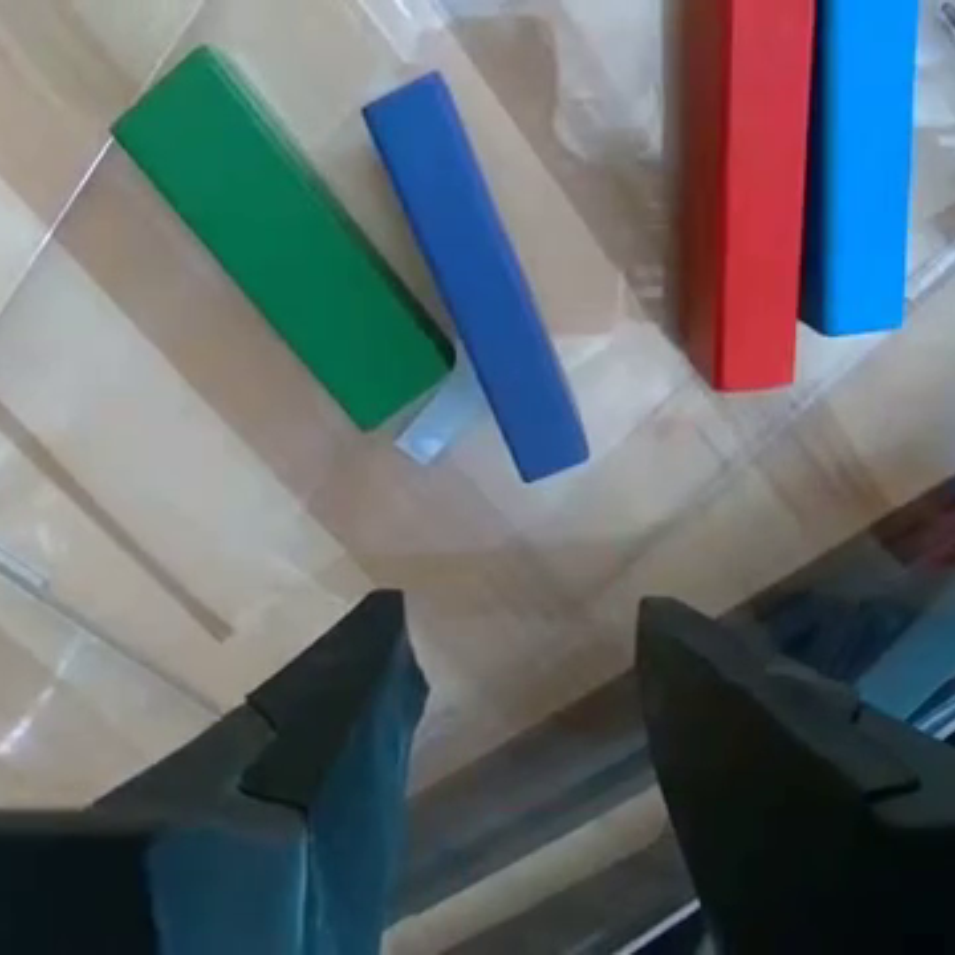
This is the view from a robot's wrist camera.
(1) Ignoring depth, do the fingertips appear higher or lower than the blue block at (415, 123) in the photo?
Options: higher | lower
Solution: lower
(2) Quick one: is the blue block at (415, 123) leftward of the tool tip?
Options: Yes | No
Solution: Yes
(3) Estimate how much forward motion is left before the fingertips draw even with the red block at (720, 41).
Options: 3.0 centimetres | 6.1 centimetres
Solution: 6.1 centimetres
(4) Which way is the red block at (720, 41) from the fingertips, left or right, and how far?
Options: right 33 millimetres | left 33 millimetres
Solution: right 33 millimetres
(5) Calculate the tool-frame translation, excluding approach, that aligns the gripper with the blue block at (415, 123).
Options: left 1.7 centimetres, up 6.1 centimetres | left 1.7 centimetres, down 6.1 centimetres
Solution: left 1.7 centimetres, up 6.1 centimetres
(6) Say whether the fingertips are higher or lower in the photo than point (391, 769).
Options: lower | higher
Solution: higher
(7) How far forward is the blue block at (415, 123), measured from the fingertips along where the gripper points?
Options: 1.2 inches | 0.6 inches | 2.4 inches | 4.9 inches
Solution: 2.4 inches
